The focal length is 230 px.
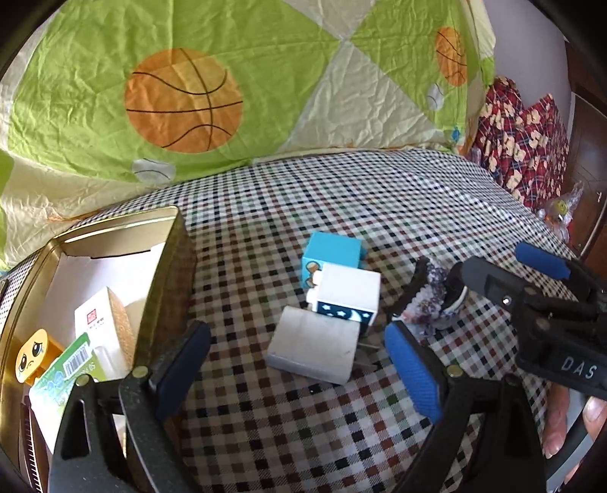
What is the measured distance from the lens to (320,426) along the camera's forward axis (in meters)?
0.104

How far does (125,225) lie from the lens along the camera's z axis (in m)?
0.172

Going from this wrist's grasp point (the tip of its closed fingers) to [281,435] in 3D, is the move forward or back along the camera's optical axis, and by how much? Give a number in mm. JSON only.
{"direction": "back", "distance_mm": 31}

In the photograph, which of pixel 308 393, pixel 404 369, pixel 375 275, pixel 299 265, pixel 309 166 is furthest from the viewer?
pixel 309 166

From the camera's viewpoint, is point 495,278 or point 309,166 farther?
point 309,166

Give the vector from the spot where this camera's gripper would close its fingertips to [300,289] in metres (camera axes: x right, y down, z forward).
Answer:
(0.003, -0.012, 0.044)

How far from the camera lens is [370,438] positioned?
9.5cm

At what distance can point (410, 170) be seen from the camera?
336 millimetres

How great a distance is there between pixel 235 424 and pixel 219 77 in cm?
34.6

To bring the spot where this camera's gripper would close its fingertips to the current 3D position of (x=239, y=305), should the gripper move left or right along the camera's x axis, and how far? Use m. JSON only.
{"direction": "left", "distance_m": 0.041}

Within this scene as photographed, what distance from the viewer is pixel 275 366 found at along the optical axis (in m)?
0.125

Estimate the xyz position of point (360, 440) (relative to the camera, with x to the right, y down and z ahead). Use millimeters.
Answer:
(35, 100, 95)

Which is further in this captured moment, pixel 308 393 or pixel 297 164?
pixel 297 164

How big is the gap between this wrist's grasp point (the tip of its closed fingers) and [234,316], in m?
0.052

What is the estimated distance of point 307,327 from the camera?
0.127 meters

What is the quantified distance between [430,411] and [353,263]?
0.107 m

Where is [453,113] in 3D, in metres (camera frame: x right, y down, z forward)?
(0.372, -0.343, 0.372)

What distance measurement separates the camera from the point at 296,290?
17.4cm

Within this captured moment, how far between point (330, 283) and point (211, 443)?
121mm

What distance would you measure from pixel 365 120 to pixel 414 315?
1.156 feet

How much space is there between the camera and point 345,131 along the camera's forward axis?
1.128 feet

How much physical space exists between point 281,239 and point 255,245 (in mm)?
25

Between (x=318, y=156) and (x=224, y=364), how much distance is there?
1.135 feet

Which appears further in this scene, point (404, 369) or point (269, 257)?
point (269, 257)

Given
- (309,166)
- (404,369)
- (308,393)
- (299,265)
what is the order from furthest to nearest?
(309,166) → (299,265) → (308,393) → (404,369)

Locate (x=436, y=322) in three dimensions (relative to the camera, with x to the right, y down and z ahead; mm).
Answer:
(89, 40, 123)

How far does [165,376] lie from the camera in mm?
65
